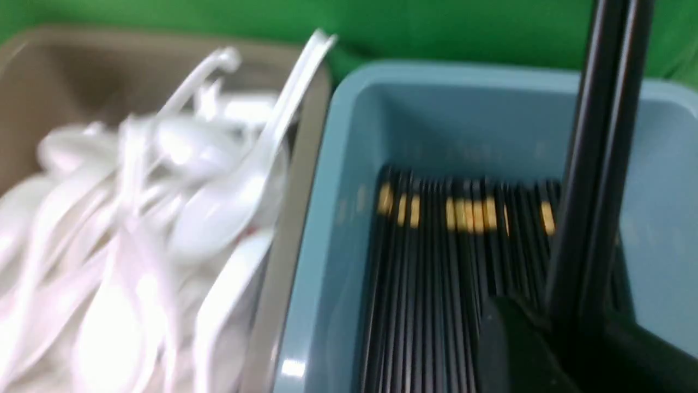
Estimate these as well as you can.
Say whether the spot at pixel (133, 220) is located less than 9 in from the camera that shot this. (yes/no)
No.
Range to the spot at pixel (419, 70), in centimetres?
Approximately 30.6 cm.
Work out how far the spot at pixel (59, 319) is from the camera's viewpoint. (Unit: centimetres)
The spot at pixel (59, 319) sits about 26.2 cm away.
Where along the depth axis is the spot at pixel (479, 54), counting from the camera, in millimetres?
The depth is 314 mm.
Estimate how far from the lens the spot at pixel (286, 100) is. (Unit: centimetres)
Maybe 29.9 cm.
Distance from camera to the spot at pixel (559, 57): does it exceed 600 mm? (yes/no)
No.
